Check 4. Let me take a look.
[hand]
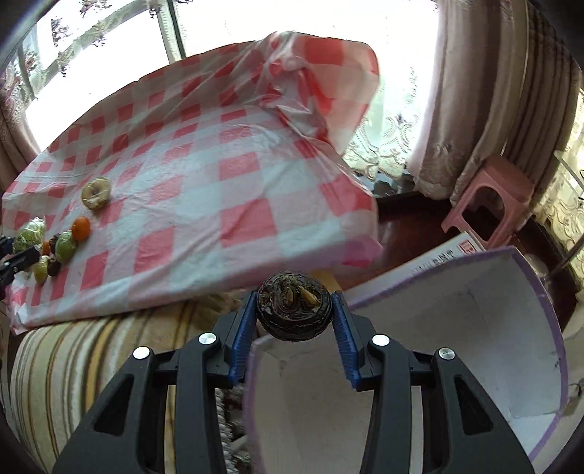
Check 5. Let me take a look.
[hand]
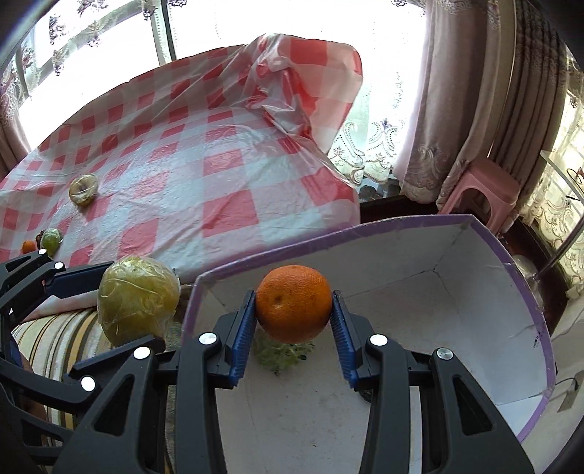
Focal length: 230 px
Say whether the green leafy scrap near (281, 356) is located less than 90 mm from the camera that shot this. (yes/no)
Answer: No.
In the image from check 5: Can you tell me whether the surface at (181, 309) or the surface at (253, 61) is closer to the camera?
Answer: The surface at (181, 309).
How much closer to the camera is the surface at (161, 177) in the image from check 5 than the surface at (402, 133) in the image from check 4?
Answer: 591 mm.
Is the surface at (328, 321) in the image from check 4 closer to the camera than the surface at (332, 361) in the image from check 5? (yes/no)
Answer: Yes.
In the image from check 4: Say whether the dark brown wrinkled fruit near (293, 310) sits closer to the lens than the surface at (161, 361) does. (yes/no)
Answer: No.
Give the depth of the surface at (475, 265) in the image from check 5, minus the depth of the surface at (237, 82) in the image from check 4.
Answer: -234 mm.
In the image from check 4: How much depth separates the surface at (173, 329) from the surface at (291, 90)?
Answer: 140 mm.
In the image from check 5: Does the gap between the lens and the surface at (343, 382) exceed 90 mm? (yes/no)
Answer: Yes.
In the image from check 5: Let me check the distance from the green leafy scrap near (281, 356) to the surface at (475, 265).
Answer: 247 mm.
